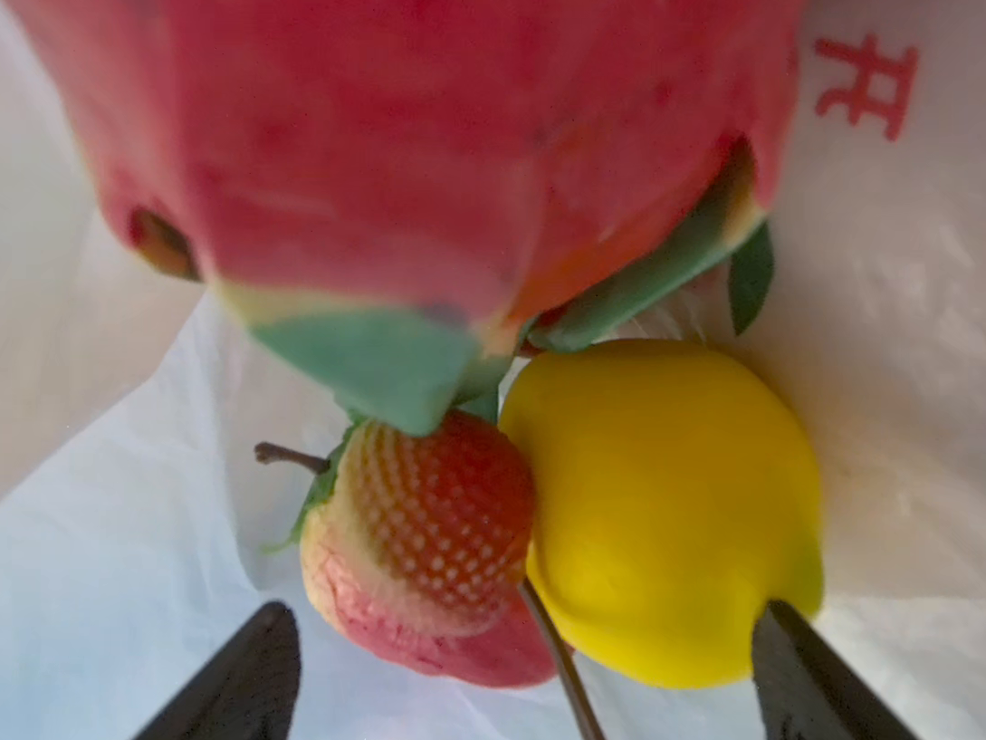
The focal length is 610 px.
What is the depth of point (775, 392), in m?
0.116
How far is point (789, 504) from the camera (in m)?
0.099
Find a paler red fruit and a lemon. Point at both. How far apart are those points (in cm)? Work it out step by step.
Paler red fruit: pixel (416, 536), depth ≈ 9.8 cm
Lemon: pixel (670, 453), depth ≈ 9.9 cm
Gap across the image ≈ 4.3 cm
Depth gap = 9.9 − 9.8 = 0.1 cm
Distance = √(gap across the image² + depth gap²) = √(4.3² + 0.1²) = 4.3 cm
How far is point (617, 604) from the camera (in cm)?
9.7
